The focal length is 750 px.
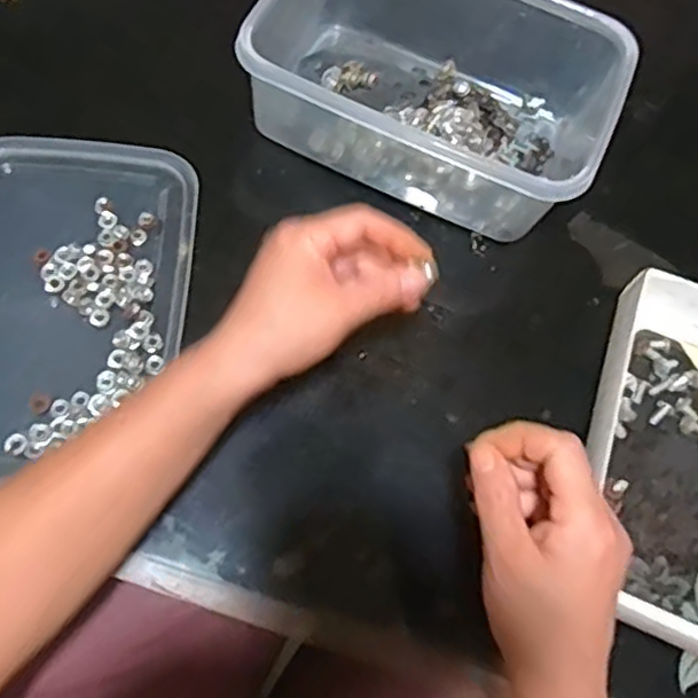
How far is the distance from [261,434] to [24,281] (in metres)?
0.18

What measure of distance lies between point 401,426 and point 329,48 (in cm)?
30.1

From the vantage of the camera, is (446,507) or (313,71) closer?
(446,507)

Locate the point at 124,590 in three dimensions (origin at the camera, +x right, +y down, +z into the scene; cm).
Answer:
(-14.0, 14.6, 47.1)

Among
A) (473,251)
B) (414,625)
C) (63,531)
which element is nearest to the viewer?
(63,531)

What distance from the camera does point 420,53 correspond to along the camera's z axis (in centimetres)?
58.1

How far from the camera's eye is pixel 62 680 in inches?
17.65

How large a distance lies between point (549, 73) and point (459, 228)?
6.34 inches

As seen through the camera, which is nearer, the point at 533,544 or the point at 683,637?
the point at 533,544

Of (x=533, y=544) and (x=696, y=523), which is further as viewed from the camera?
(x=696, y=523)

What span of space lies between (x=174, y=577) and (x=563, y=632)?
204mm

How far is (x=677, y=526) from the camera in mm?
483

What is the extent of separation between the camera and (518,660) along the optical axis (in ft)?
1.14

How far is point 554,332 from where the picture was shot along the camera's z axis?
1.690 ft

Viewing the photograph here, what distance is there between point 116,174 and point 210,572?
26.7 cm

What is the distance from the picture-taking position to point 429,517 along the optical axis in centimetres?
45.4

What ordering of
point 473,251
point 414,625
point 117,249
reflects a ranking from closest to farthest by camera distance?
point 414,625 → point 117,249 → point 473,251

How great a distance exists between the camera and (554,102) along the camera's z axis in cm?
58.8

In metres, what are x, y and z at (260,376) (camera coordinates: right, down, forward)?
(-0.045, 0.013, 0.378)

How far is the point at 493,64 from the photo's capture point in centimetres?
59.6

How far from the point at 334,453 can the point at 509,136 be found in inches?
10.65

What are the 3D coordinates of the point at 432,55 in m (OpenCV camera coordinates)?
(0.067, -0.239, 0.592)

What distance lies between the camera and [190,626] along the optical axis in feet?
1.55
